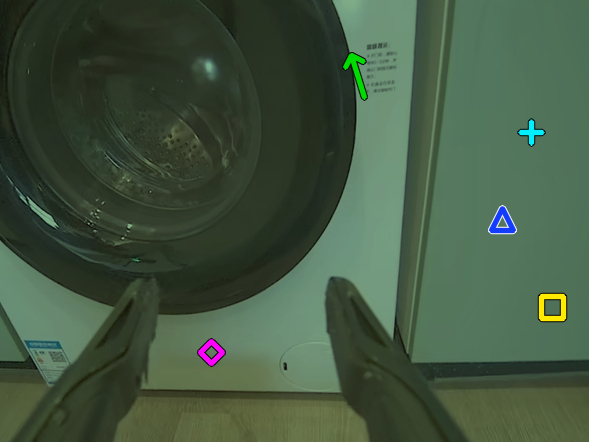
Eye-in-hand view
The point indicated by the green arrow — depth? 412 millimeters or so.
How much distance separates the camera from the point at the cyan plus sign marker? Estimated at 504 millimeters.
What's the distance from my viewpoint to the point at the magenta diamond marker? Close to 651 millimeters.
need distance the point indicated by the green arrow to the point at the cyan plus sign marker Around 239 millimeters, point to point.
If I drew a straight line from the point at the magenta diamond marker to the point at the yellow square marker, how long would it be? Straight line: 502 millimeters.
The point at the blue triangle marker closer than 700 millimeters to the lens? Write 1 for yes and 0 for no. 1
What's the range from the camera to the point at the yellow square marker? It's about 630 millimeters away.
